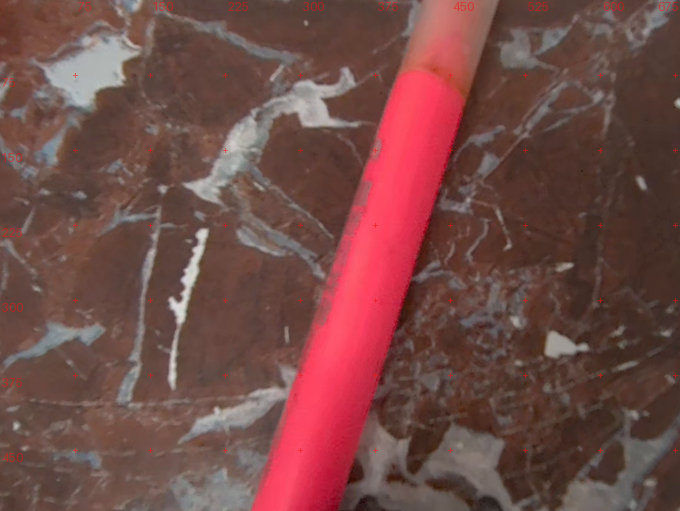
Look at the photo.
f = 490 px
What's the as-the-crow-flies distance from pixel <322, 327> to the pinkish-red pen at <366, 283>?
1.2 cm
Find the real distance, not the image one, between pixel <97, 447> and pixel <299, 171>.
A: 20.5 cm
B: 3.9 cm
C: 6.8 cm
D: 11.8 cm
C
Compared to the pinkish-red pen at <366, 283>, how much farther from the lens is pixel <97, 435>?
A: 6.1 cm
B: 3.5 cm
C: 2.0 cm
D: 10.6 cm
C
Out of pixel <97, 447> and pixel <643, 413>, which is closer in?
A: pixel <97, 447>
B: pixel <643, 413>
B
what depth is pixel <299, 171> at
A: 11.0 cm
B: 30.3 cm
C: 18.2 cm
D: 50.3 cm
A
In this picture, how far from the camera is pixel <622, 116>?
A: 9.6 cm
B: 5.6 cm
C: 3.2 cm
A
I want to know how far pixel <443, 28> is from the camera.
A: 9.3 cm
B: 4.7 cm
A
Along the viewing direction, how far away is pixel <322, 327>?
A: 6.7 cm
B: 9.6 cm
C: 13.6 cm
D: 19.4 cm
B
